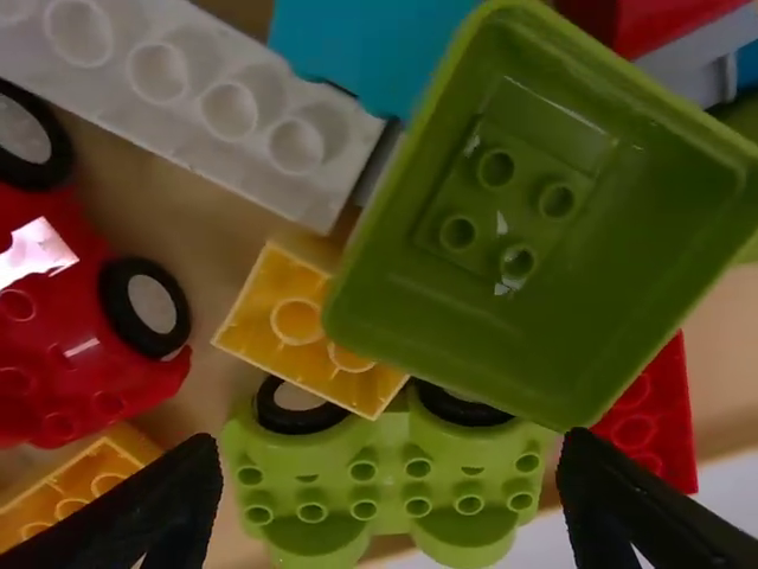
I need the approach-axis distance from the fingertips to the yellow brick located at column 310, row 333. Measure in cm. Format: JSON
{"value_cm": 3.0}
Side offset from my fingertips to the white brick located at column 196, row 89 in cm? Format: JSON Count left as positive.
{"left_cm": 4.4}
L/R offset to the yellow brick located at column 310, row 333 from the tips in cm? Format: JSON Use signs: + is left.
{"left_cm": 2.0}
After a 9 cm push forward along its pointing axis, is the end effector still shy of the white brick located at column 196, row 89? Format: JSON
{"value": false}
